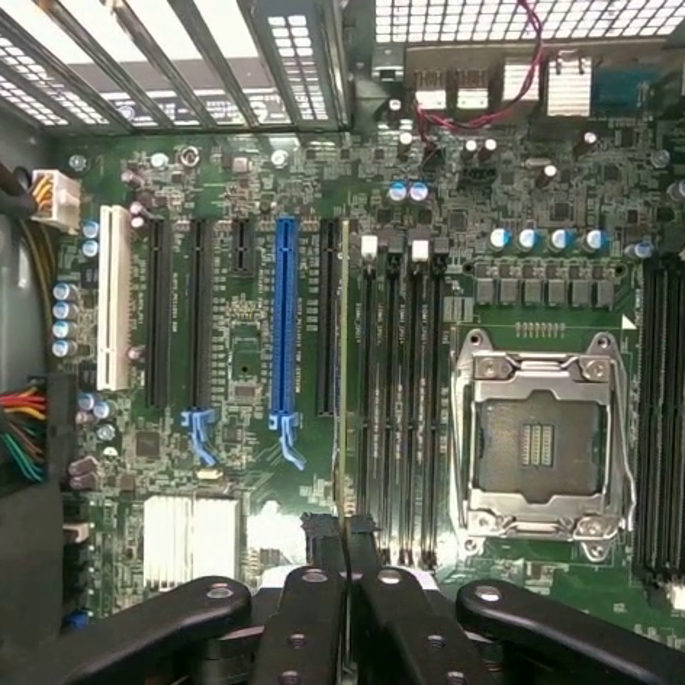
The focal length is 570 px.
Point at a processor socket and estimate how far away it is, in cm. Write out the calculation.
Pixel: (542, 468)
Endpoints: (543, 353), (543, 539)
Span in the image = 539 - 353 = 186 px
Physical span ≈ 8.3 cm
Distance = focal length × physical span / span in the image = 570 × 8.3 / 186 = 25.4 cm
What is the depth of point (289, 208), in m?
0.270
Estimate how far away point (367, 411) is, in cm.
26.6
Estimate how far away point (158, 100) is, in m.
0.241
